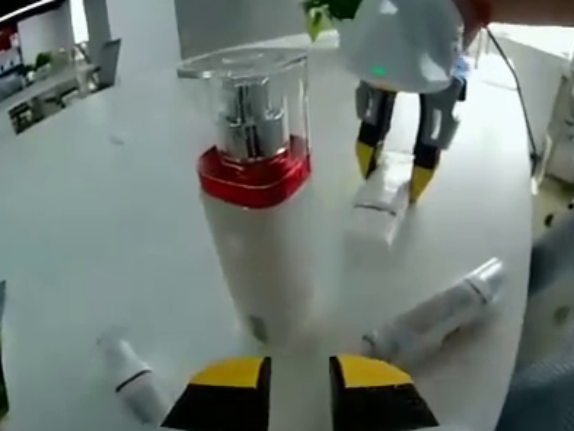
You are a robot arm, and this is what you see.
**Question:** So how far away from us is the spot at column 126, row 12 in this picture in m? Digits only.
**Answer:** 1.978

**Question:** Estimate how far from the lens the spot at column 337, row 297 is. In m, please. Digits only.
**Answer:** 0.211

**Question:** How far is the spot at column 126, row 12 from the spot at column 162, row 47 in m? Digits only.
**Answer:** 0.523

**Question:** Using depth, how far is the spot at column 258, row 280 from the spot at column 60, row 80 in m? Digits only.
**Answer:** 2.665

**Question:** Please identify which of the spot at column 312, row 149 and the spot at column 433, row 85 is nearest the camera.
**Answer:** spot at column 433, row 85

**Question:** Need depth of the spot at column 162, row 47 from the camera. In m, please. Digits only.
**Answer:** 2.398

